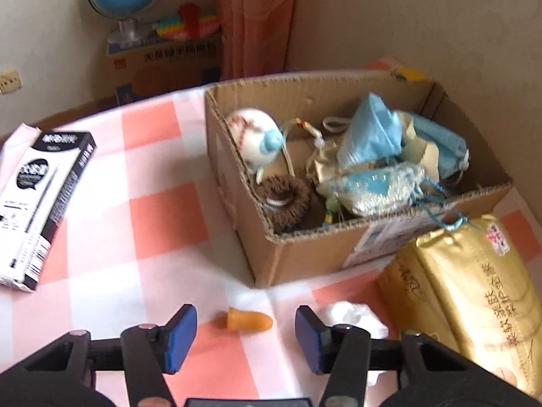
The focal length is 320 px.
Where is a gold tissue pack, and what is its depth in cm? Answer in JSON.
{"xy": [461, 285], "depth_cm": 15.0}
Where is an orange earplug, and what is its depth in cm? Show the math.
Location: (243, 320)
Opposite edges: (226, 317), (271, 325)
Apparent span = sqrt((271 - 226)^2 + (325 - 317)^2) = 46 px
Actual span ≈ 2.9 cm
Distance from the camera = focal length * actual span / apparent span = 320 * 2.9 / 46 = 20.2 cm
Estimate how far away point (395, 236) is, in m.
0.19
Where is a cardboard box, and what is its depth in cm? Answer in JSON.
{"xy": [311, 251], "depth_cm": 16.7}
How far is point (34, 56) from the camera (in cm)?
76.4
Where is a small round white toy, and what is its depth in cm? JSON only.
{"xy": [259, 141], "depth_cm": 20.8}
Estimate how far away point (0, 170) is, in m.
0.26
